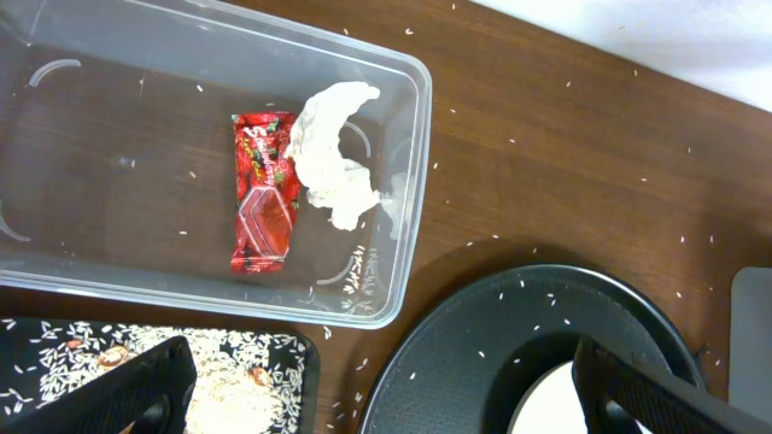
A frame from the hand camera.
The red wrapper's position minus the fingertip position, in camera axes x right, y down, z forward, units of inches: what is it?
(-3.9, -2.7, 9.1)
